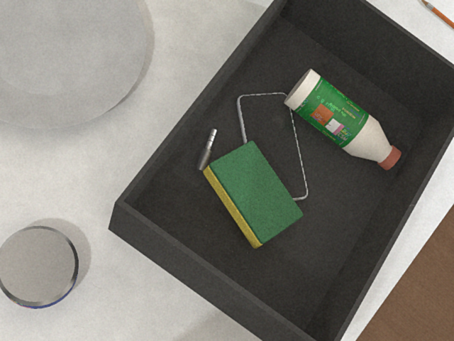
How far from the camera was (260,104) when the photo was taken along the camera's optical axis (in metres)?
0.818

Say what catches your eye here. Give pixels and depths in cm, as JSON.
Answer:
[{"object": "sponge", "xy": [252, 193], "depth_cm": 74.7}, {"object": "plug", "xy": [206, 153], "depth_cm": 77.7}]

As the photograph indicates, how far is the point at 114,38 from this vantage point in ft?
2.632

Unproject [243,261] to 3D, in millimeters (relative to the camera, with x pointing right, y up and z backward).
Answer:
(20, -108, -759)

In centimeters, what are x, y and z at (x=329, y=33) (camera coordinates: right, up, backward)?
(13.5, 18.0, -84.7)

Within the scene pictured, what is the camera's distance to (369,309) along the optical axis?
78.0 centimetres

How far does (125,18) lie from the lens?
80.5cm

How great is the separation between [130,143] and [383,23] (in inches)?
13.27

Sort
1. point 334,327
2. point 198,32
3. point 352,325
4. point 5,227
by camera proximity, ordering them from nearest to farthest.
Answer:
point 334,327 → point 5,227 → point 352,325 → point 198,32

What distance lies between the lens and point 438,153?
0.728 m

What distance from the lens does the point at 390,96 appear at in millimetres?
877

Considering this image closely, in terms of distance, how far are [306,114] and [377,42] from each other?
130 mm

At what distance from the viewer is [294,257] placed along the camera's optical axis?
2.543 feet

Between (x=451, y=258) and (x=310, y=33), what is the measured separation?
0.985 metres

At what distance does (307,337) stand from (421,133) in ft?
1.199

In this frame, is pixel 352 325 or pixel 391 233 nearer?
pixel 391 233

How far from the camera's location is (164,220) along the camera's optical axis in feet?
2.468

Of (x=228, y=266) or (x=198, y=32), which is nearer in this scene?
(x=228, y=266)
